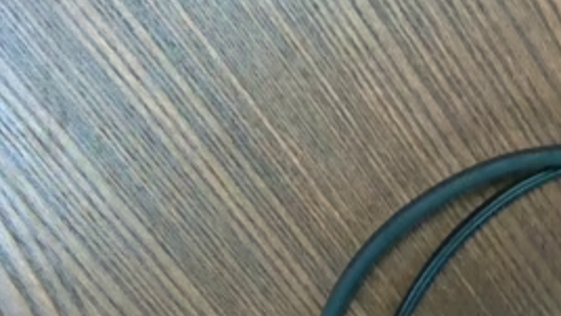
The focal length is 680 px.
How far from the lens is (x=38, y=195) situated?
0.163 m

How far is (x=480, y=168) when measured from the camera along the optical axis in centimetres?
14.5

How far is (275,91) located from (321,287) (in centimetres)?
4.5

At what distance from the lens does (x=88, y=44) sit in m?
0.158

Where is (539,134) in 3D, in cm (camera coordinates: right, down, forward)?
(5.7, -0.5, 14.3)

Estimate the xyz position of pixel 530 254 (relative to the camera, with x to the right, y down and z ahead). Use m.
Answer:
(0.056, 0.021, 0.146)

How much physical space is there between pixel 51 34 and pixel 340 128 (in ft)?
0.212

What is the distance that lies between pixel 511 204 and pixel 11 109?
112 mm

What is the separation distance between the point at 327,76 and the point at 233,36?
2.2cm

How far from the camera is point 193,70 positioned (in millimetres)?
155

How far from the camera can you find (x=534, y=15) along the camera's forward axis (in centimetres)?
14.1

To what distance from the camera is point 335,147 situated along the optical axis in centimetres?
15.1

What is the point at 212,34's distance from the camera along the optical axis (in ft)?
0.504

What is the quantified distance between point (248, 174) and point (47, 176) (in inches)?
1.76

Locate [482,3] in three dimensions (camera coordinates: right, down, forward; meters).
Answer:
(0.043, -0.033, 0.143)

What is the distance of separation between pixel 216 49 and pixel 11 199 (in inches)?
2.27

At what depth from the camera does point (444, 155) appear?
147 mm

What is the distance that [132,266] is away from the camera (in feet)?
0.530
